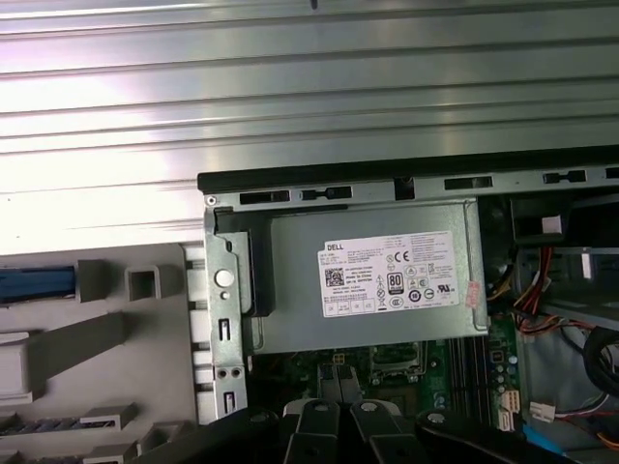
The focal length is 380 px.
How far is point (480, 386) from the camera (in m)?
0.350
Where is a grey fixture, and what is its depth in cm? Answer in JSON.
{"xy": [96, 333], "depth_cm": 31.6}
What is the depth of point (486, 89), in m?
0.385
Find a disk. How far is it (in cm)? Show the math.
Position in the image: (34, 283)
Endpoints: (37, 269), (38, 299)
Span in pixels = √((38 − 37)² + (299 − 269)²) = 30 px
True span ≈ 2.3 cm
Distance = focal length × true span / span in pixels = 380 × 2.3 / 30 = 29.1 cm
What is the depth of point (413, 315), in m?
0.216
